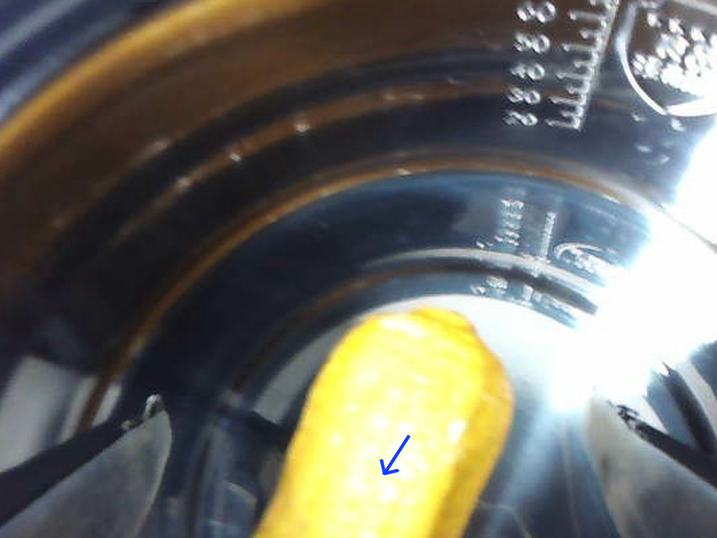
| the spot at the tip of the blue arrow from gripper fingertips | 1 inch |
